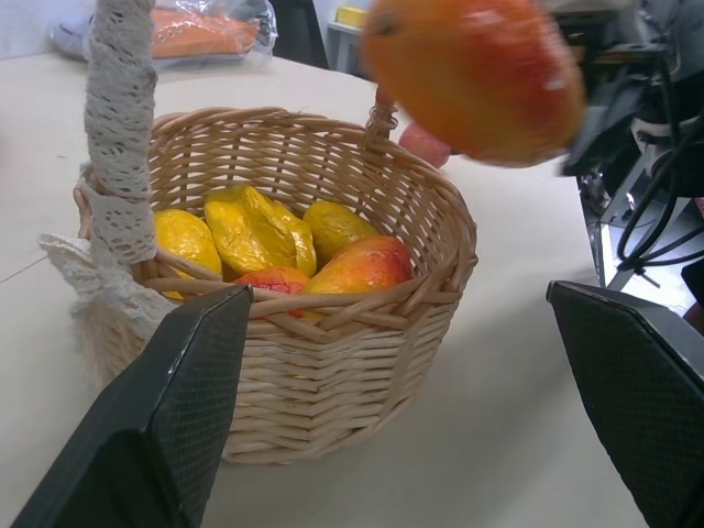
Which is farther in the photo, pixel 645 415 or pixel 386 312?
pixel 386 312

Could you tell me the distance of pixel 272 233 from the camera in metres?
0.28

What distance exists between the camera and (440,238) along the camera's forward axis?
0.26 meters

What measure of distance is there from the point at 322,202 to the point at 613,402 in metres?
0.25

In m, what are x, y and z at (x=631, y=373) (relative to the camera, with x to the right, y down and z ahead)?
(0.047, 0.018, 0.072)

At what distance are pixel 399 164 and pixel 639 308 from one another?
229 millimetres

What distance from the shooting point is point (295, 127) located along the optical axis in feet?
0.97

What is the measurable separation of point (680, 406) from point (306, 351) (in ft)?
0.37

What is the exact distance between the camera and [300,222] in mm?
295

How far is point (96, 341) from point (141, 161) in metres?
0.09

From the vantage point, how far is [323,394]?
0.17 metres

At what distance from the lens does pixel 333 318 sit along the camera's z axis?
15.1 cm

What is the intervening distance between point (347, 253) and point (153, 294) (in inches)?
4.41

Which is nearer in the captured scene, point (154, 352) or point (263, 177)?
point (154, 352)

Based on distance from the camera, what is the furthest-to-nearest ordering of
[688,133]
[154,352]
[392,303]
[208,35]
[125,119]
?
[208,35] > [688,133] > [392,303] > [125,119] > [154,352]

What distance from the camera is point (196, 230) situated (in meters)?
0.26

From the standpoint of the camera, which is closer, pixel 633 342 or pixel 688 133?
pixel 633 342

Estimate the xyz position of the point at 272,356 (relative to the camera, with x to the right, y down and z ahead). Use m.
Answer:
(-0.029, 0.033, 0.158)

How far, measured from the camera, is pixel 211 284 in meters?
0.14

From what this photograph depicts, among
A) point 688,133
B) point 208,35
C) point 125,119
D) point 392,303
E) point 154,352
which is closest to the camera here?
point 154,352

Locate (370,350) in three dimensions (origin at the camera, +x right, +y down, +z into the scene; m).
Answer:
(0.007, 0.032, 0.168)

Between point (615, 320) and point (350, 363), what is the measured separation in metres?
0.11

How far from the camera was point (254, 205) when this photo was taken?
0.28 meters
